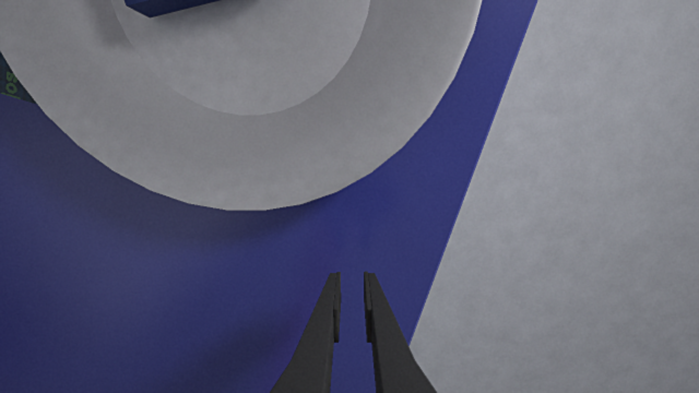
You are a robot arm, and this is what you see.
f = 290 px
(1) Using the camera on the wrist, should the hand be nudged up or down to point right at point <150, 48>?
a) up b) down
Solution: a
(2) Using the camera on the wrist, should the hand be nudged up or down to point right at point <83, 96>?
a) down b) up
Solution: b
(3) Using the camera on the wrist, should the hand be nudged up or down to point right at point <70, 62>?
a) up b) down
Solution: a
(4) For point <83, 96>, what's the left/right correction for the gripper?
a) right 0.130 metres b) left 0.130 metres
Solution: b
(5) how far ahead of the gripper tips is point <83, 96> along its axis
a) 0.016 metres b) 0.027 metres c) 0.046 metres
Solution: a
(6) What's the along-axis gap between the gripper tips and point <150, 48>?
a) 0.027 metres b) 0.109 metres c) 0.014 metres d) 0.055 metres
Solution: a
